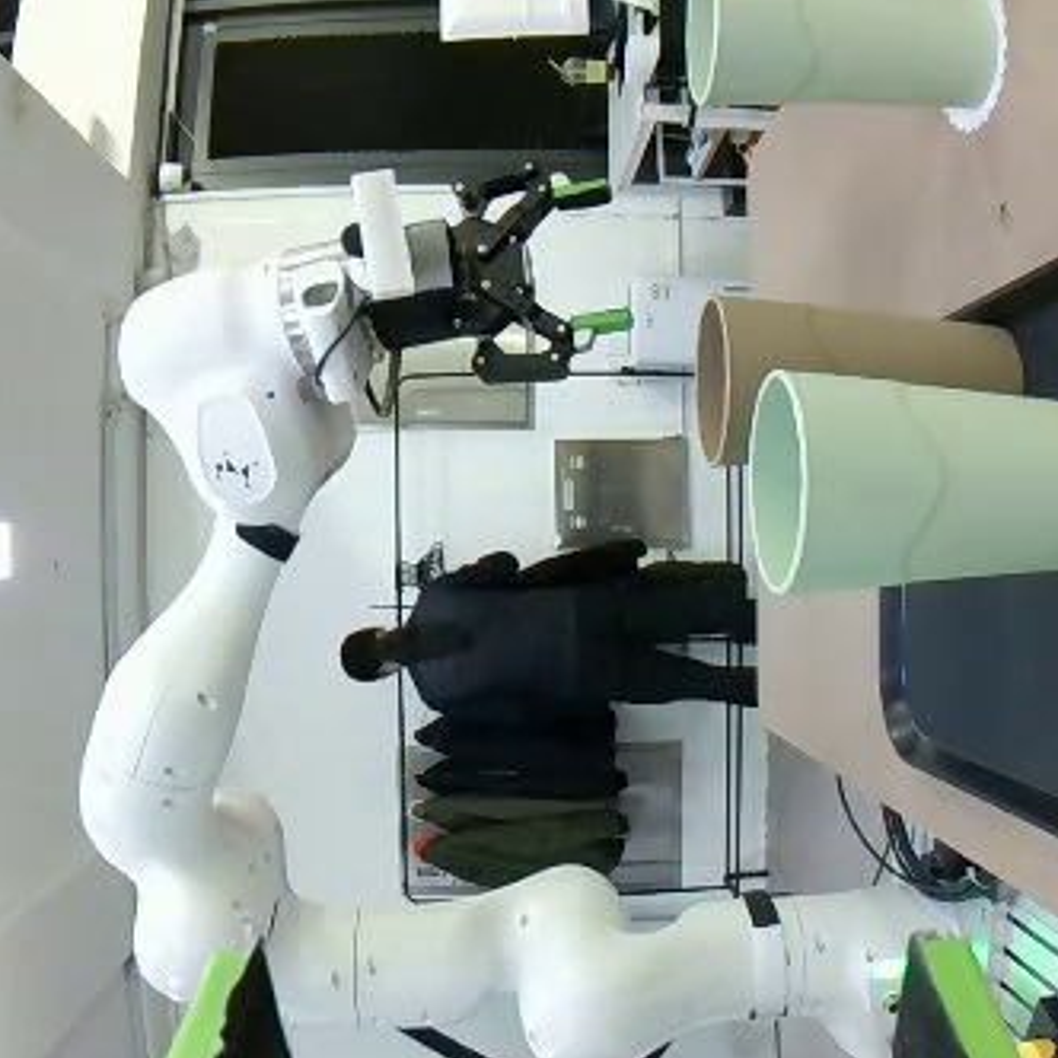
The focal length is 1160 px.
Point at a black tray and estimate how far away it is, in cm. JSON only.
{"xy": [1024, 686], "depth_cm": 55.4}
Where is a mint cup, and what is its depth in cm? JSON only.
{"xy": [884, 482], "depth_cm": 39.7}
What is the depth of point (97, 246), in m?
4.055
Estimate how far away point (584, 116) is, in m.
4.425
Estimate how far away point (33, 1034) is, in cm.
320.2
